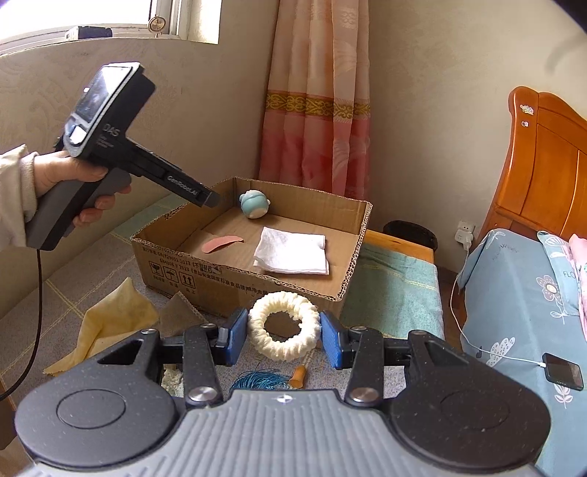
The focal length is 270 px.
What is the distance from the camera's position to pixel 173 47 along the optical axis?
0.416 meters

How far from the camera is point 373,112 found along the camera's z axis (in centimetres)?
103.0

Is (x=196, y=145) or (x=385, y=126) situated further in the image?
(x=385, y=126)

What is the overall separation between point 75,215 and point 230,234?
259 mm

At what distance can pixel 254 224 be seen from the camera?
1.501ft

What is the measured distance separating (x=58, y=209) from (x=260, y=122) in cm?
79.7

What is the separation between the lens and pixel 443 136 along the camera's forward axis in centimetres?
94.6

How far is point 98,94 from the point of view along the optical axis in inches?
5.38

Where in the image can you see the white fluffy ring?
(283, 330)

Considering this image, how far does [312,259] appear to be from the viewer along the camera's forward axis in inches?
14.08

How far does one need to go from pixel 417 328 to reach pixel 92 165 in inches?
14.91

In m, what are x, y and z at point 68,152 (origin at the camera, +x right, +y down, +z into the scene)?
(-0.158, -0.073, 0.144)

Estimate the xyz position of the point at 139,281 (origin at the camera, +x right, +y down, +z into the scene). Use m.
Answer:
(-0.203, 0.041, 0.345)

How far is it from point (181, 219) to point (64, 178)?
0.229 m

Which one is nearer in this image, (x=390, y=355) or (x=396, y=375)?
(x=390, y=355)

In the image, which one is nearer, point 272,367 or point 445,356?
point 445,356

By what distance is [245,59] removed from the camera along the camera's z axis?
64.2cm

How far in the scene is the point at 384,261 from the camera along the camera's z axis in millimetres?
412
